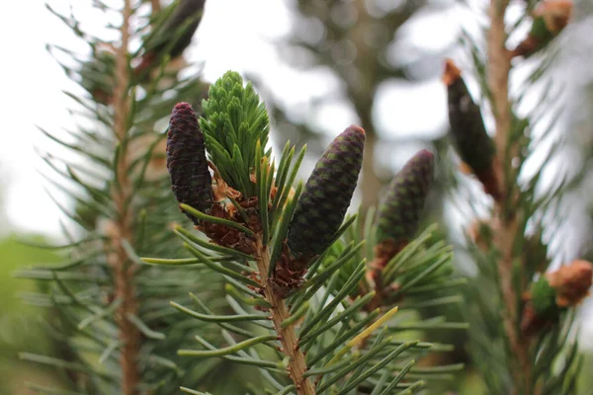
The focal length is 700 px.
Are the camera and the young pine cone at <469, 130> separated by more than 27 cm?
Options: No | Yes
No
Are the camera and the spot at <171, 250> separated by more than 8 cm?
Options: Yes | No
Yes
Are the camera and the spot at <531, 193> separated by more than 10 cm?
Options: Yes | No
Yes
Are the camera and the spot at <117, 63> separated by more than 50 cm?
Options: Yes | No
No
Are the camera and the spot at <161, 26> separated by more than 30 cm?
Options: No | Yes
No
